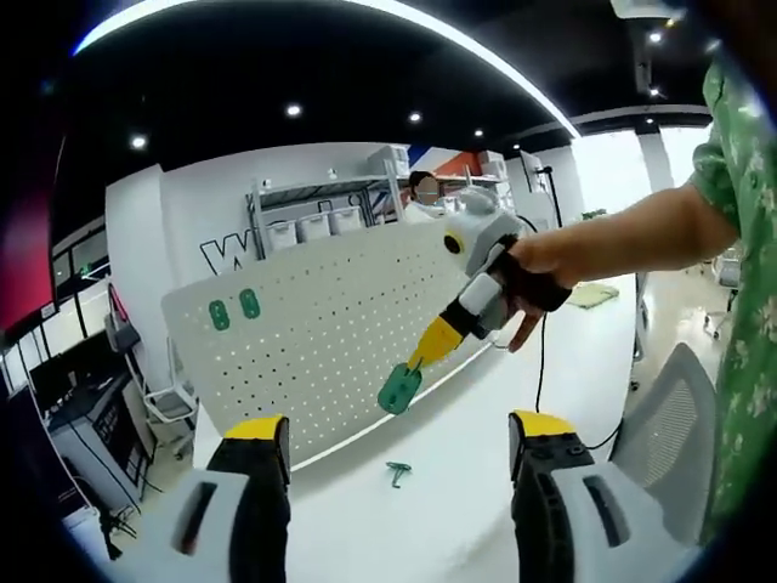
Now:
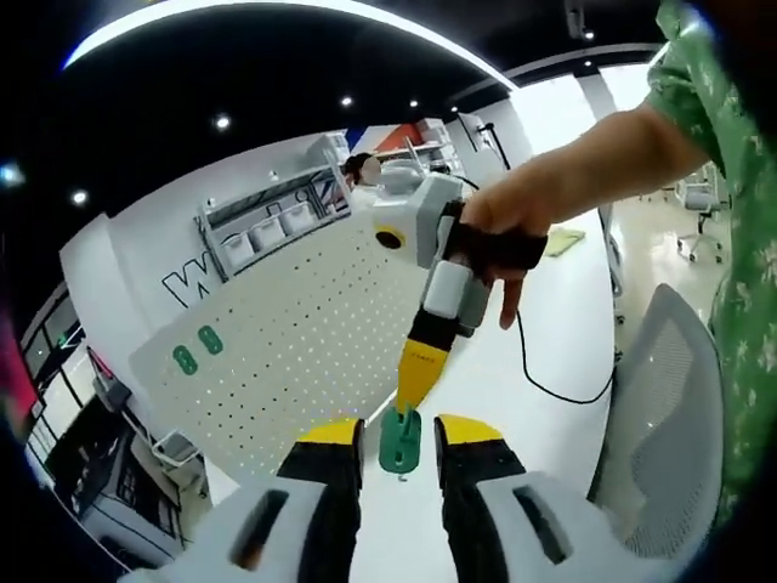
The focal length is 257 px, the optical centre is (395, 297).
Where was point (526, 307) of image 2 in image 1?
[549, 351]
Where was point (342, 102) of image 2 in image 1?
[411, 118]
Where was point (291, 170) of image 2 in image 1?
[350, 173]
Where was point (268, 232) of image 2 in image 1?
[315, 227]
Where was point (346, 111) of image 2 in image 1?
[413, 127]
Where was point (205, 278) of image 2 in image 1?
[243, 255]
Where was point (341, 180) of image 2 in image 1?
[396, 193]
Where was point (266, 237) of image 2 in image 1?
[312, 231]
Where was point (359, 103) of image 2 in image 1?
[427, 122]
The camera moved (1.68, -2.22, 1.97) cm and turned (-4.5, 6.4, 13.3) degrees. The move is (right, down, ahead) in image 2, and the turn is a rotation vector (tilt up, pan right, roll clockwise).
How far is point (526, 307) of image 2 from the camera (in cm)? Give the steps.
In image 1: (549, 351)
Lens distortion: too large to triangulate
Depth by eye ≈ 60.1 cm
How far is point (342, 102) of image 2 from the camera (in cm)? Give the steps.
In image 1: (411, 118)
Lens distortion: too large to triangulate
Depth by eye ≈ 277.7 cm
